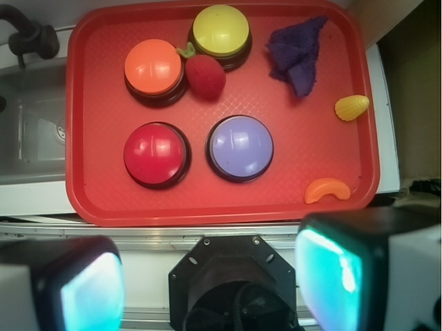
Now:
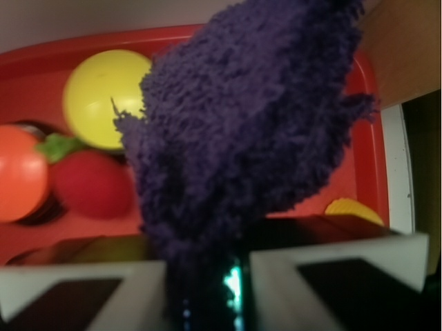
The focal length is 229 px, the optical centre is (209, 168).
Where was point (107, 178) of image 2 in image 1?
[219, 65]
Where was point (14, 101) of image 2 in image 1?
[146, 32]
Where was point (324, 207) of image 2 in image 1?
[333, 103]
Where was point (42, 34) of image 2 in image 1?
out of view
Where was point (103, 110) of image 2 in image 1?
[218, 32]
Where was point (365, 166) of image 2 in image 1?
[357, 81]
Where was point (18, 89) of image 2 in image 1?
[149, 26]
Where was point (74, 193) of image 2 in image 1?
[201, 71]
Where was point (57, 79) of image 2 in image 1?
[176, 22]
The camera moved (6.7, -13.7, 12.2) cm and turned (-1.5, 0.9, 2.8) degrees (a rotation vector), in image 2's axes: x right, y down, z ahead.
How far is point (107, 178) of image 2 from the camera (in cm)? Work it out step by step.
Match in image 1: (219, 65)
Lens distortion: small
Corrected for the turn = (219, 65) rotated by (1.5, -0.9, -2.8) degrees = (210, 57)
Disparity in y = 57 - 178 = -121 px
Pixels from centre = 57 - 168 = -111 px
Depth = (focal length * move down - pixels from centre * move ahead) / disparity = (229 * (-13.7) - (-111) * 12.2) / (-121) = (-3137.3 - (-1354.2)) / (-121) = -1783.1 / (-121) = 14.7 cm
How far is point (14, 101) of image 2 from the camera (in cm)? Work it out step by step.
Match in image 1: (146, 32)
Lens distortion: too large to triangulate
Depth ≈ 18.3 cm
